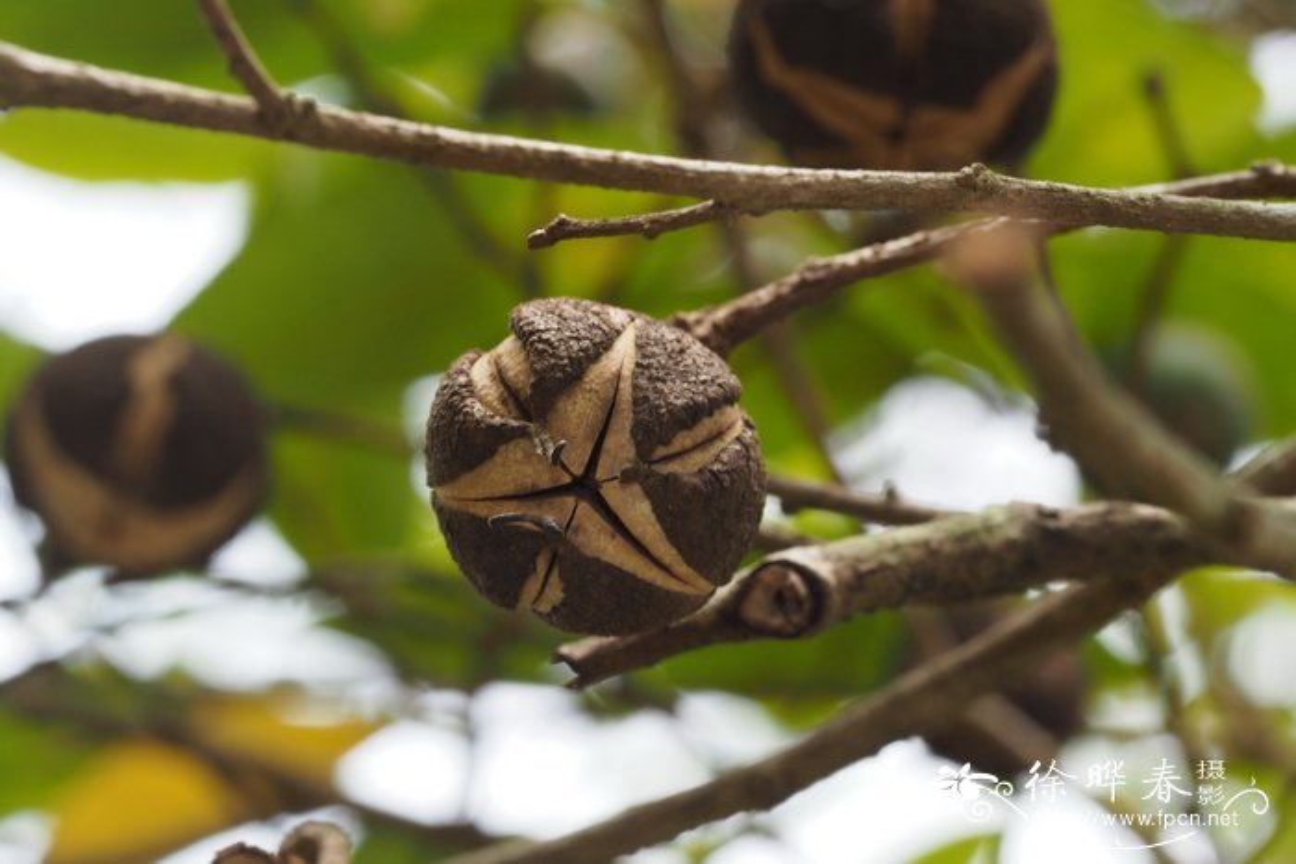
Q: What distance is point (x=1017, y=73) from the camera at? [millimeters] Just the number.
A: 410
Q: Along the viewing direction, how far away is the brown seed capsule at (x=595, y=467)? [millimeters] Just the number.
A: 315
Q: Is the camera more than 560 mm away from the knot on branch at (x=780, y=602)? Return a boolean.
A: False
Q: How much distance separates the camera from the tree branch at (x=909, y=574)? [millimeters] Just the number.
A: 342
